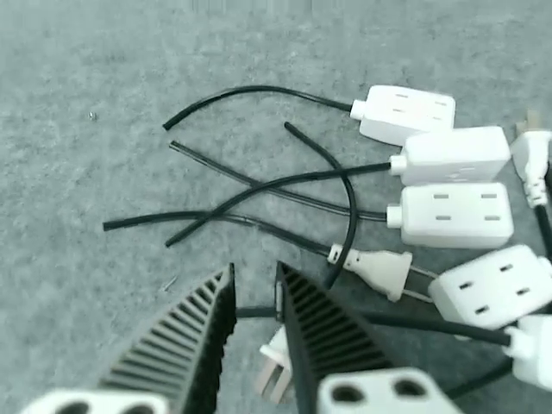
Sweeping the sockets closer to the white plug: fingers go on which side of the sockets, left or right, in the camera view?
Right
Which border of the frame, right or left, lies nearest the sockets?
Right
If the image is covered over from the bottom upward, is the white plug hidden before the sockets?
Yes
